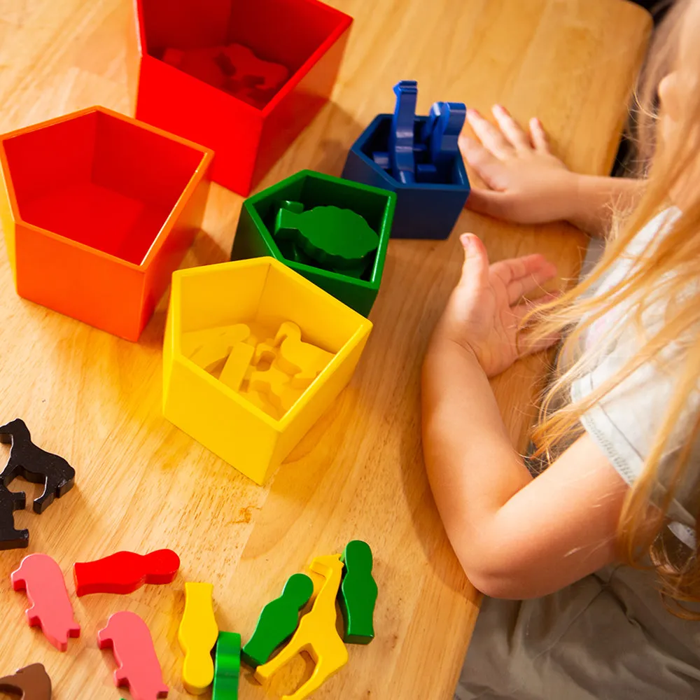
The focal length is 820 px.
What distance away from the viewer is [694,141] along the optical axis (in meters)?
0.61

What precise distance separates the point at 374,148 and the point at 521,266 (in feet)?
0.63

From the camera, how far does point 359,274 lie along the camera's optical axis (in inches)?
28.7

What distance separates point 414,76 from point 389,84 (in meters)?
0.04

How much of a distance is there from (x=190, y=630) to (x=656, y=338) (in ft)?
1.29

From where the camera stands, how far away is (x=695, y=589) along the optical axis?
2.27ft

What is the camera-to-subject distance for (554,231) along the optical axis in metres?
0.91

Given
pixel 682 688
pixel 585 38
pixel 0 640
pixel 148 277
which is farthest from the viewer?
pixel 585 38

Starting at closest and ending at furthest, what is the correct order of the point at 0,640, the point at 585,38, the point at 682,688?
the point at 0,640 → the point at 682,688 → the point at 585,38

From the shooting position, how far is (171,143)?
699 millimetres

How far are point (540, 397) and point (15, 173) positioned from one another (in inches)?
19.6

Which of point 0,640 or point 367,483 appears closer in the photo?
point 0,640

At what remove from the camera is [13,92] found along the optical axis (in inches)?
31.2

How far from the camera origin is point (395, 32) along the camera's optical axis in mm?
1005

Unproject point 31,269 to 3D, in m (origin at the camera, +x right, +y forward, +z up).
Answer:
(-0.25, 0.65, 0.06)

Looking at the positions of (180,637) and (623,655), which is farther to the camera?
(623,655)

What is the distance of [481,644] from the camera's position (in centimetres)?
80

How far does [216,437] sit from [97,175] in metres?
0.29

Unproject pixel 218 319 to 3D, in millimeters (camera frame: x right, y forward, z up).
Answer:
(-110, 692, 26)

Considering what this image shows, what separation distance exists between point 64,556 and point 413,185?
45 centimetres

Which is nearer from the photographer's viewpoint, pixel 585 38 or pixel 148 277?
pixel 148 277

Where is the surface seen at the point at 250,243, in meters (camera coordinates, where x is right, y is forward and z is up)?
(-0.09, 0.71, 0.09)

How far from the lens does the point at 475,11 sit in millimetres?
1058
